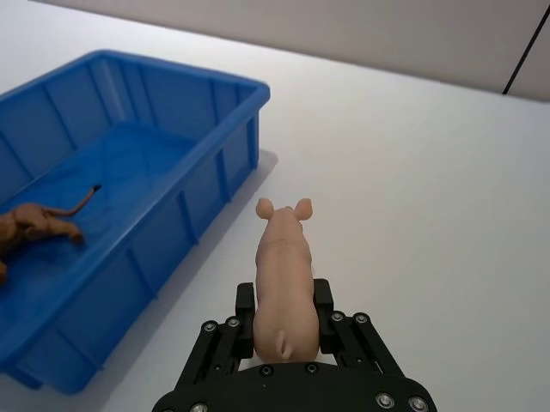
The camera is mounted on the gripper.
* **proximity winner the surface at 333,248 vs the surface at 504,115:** surface at 333,248
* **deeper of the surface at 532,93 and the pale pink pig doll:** surface at 532,93
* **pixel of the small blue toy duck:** Not visible
